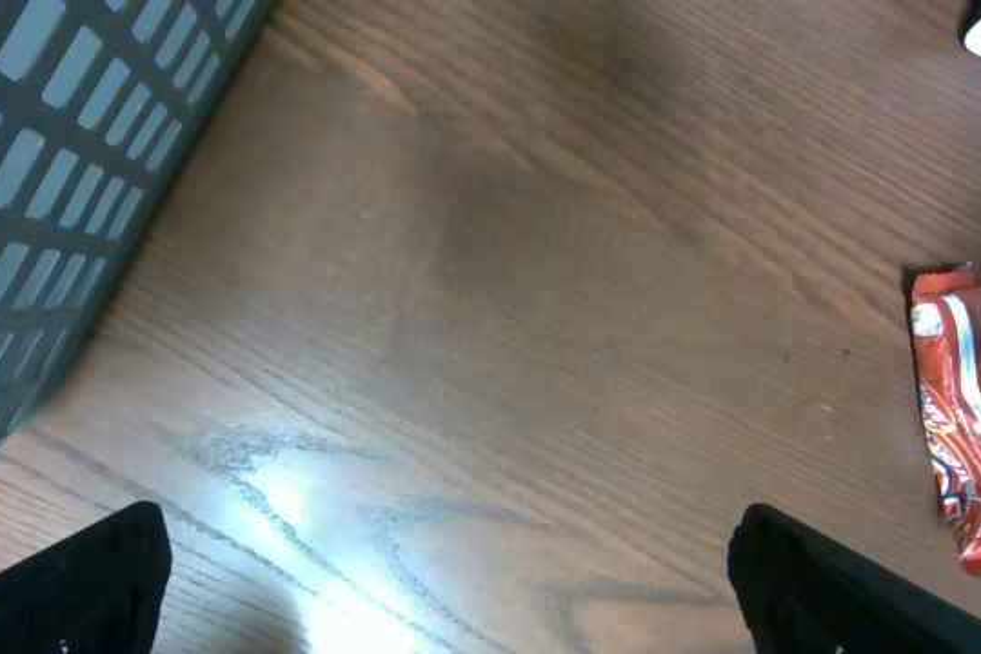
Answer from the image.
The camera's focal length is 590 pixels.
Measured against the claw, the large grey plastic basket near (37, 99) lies left.
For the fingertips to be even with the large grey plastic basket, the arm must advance 4.6 inches.
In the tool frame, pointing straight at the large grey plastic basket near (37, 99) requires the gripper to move up.
